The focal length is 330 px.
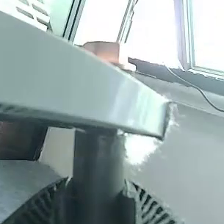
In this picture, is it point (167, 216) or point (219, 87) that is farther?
point (219, 87)

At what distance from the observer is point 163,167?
1.862 feet

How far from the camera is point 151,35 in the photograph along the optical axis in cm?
71.1

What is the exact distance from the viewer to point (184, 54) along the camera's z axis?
1.862 feet

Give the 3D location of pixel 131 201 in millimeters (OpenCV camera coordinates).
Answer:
(7, 30, 109)

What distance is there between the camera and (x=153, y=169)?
1.903 feet

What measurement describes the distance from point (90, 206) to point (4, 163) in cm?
69.3

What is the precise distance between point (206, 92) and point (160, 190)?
7.23 inches

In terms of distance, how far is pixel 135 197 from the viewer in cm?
11.0

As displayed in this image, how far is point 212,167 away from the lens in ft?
1.677

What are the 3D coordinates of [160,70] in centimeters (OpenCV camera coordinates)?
(8.9, -7.5, 60.8)

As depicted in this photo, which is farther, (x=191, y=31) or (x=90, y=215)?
(x=191, y=31)

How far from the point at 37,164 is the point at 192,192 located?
1.368ft

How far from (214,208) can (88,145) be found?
1.465 ft

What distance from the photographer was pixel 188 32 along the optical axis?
0.549 m

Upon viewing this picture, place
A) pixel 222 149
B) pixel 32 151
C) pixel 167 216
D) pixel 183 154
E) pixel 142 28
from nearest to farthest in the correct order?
pixel 167 216, pixel 222 149, pixel 183 154, pixel 142 28, pixel 32 151

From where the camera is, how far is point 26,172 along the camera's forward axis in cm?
73.9
